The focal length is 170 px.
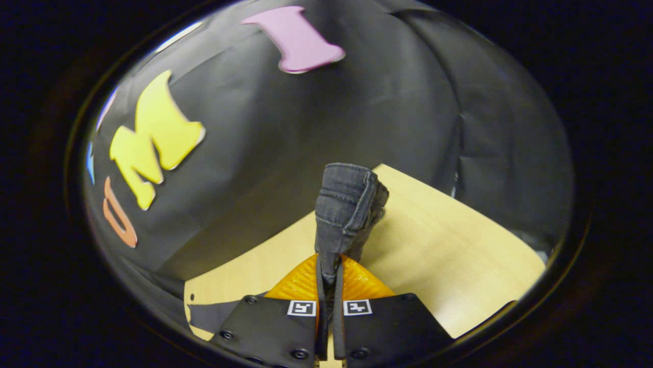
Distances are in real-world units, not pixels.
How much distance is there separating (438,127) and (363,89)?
0.314 metres

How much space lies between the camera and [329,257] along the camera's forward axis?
0.117m

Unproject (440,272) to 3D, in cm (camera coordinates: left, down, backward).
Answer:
(-18.0, 15.2, -18.2)

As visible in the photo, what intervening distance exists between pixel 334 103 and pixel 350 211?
1.230 feet

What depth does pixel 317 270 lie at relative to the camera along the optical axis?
4.40 inches

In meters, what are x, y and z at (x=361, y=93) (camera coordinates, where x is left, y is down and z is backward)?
(-0.095, -0.297, -0.382)

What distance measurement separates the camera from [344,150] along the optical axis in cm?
45.2

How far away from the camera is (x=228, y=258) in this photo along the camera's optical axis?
485 millimetres

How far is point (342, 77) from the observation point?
340 millimetres

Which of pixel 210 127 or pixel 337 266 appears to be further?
pixel 210 127

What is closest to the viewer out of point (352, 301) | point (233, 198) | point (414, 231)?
point (352, 301)

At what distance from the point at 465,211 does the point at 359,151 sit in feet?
1.131

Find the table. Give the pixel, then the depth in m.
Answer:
(449, 256), 0.195 m

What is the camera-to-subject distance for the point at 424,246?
241mm

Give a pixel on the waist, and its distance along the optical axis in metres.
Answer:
(349, 204), 0.104 metres

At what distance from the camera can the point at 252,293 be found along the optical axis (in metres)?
0.322

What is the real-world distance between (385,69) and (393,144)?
294 mm

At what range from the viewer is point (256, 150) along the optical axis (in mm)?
350

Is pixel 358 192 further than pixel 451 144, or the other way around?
pixel 451 144
